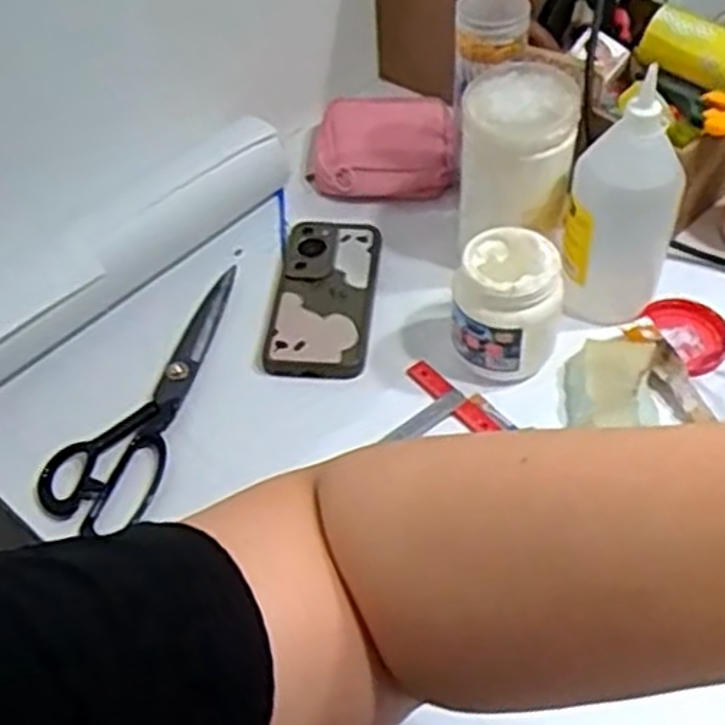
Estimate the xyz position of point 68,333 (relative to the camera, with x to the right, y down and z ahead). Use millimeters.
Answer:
(-229, -23, 710)

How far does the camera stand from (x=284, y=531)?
346mm

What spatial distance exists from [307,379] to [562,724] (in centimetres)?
30.7

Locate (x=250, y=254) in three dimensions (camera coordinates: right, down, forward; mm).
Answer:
(-96, -93, 773)

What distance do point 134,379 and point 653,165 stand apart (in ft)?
1.509

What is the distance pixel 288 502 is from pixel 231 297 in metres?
0.400

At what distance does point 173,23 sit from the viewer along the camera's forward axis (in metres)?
0.805

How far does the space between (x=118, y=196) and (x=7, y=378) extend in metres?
0.164

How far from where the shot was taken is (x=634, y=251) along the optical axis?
65.6 cm

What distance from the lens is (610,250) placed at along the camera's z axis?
65.6 cm

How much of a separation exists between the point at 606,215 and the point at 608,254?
0.114 feet

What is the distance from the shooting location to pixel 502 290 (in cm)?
60.4

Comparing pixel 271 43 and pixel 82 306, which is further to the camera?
pixel 271 43

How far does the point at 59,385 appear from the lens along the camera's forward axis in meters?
0.740

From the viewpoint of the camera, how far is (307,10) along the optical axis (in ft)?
2.834

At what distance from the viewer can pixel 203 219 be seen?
0.772m

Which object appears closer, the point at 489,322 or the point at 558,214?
the point at 489,322

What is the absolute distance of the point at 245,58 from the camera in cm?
91.1

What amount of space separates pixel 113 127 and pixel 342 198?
224 millimetres

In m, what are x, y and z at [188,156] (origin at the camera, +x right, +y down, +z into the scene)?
(-0.145, -0.171, 0.754)

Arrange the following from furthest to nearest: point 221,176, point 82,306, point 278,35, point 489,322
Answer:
point 278,35 → point 221,176 → point 82,306 → point 489,322

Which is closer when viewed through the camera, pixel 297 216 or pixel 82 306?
pixel 82 306

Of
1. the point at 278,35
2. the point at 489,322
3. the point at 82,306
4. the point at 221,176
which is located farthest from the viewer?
the point at 278,35
